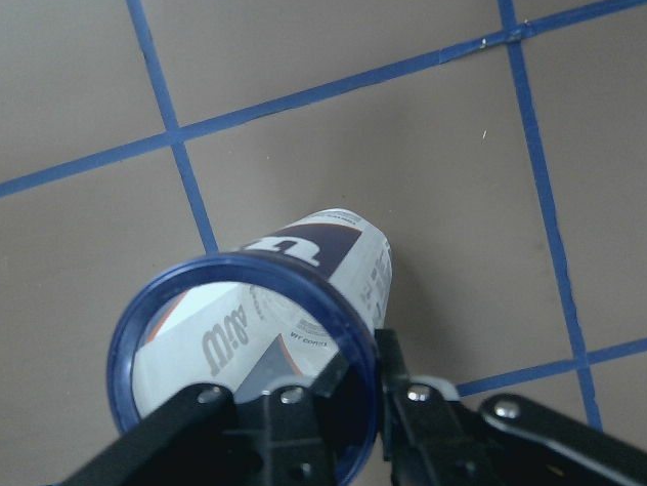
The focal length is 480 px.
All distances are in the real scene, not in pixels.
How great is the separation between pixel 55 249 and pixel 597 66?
1.336ft

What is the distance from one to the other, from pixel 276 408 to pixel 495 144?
27.8 centimetres

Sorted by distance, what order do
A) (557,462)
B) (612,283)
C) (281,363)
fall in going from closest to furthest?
(557,462) < (281,363) < (612,283)

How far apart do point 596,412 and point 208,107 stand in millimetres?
361

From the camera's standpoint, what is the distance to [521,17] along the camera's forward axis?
317 millimetres

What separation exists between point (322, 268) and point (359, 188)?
19.8 cm

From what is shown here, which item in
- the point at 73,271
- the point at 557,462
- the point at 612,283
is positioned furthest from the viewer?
the point at 73,271

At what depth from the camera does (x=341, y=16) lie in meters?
0.32

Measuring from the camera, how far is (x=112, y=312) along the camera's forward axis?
366mm

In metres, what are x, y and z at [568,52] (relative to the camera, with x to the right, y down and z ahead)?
(0.165, -0.128, 0.318)

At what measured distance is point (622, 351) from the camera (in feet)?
1.13

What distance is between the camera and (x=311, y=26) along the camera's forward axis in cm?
32.6

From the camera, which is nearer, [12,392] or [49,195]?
[49,195]

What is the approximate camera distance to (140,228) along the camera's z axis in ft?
1.17

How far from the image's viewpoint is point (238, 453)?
0.10 meters

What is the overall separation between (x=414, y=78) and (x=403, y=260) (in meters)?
0.13

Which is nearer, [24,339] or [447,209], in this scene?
[447,209]

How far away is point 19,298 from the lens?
1.213 feet

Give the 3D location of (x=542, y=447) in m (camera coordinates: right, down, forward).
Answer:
(0.043, 0.040, 0.093)

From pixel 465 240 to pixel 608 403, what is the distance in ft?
0.54

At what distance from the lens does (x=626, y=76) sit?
0.32m

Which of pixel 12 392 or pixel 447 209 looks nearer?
pixel 447 209

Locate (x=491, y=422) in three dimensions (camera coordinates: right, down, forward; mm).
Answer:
(36, 39, 103)
